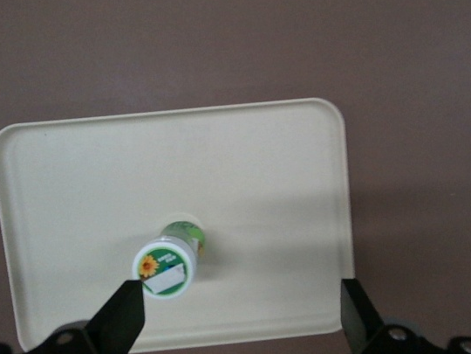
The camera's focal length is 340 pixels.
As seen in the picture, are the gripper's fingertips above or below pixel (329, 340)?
Above.
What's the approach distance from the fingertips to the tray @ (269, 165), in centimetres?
23.0 centimetres.
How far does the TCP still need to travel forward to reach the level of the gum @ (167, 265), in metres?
0.138 metres.
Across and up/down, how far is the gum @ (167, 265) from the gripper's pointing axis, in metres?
Left: 0.077 metres / down: 0.053 metres.
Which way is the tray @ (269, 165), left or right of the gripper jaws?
Right.
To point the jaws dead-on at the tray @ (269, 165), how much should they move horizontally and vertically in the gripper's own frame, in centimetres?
Right: 1.4 centimetres / up: 2.4 centimetres.
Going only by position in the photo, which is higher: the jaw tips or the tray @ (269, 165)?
The tray @ (269, 165).
